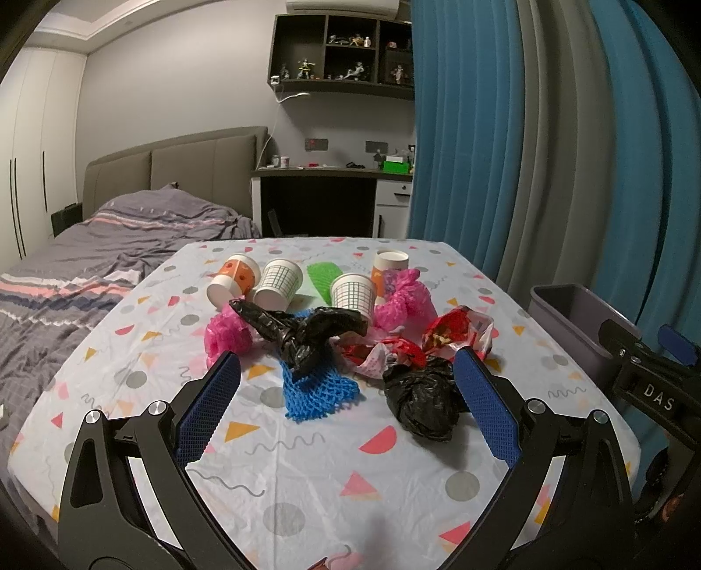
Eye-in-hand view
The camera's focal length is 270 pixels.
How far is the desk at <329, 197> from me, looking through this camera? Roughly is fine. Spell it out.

One hundred sixty-nine centimetres.

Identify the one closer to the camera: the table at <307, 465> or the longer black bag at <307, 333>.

The table.

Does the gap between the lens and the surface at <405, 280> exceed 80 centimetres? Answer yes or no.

No.

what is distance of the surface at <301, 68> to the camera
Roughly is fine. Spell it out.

One hundred forty-four centimetres.

